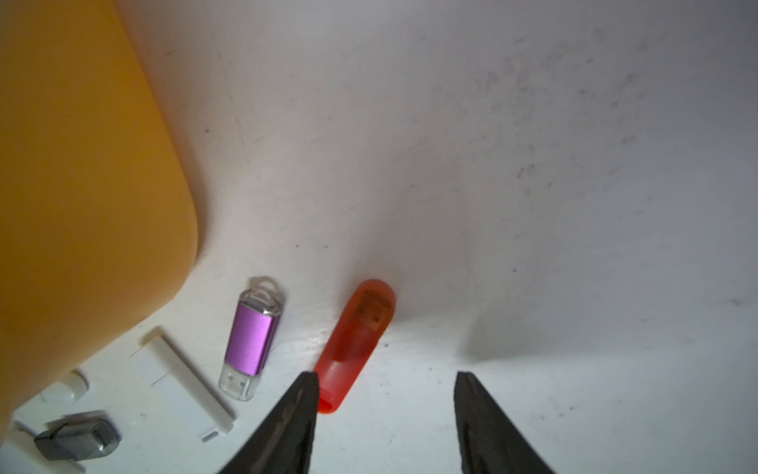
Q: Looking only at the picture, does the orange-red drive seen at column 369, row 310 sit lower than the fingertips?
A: No.
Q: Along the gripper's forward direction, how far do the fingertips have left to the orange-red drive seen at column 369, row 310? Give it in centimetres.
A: Approx. 1.4 centimetres.
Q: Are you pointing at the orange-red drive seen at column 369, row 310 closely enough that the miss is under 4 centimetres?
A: Yes.
